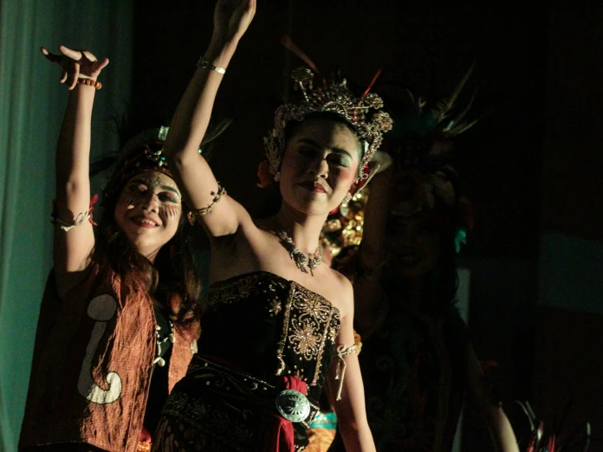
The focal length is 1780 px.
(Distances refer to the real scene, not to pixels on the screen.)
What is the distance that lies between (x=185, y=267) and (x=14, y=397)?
0.80 meters

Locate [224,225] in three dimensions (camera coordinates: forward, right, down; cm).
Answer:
(368, -16, 0)

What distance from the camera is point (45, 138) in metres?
6.01

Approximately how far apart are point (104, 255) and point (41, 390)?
560 mm

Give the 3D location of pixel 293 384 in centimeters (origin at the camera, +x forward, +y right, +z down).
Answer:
(364, -2, 32)

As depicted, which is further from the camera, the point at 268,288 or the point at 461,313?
the point at 461,313

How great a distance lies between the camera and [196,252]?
6.85m

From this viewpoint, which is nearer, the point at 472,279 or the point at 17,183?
the point at 17,183

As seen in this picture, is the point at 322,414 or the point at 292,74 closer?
the point at 292,74

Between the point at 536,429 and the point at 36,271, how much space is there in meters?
1.77

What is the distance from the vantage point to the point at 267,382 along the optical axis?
3611mm

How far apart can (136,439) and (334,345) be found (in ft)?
2.35

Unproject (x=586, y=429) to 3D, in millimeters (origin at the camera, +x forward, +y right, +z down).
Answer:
(6538, 1049, 750)

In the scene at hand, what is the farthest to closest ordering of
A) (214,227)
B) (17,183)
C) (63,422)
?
(17,183), (63,422), (214,227)

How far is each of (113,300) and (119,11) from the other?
2.79 m

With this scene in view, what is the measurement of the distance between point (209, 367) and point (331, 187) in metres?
0.57

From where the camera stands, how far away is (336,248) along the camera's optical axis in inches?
268

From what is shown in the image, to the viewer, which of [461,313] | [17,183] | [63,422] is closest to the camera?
[63,422]

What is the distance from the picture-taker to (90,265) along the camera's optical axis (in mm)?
4692

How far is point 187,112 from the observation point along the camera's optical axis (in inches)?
135

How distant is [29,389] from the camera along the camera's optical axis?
4488mm

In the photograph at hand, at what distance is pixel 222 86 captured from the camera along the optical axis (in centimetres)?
738

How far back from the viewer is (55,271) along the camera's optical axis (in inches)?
182
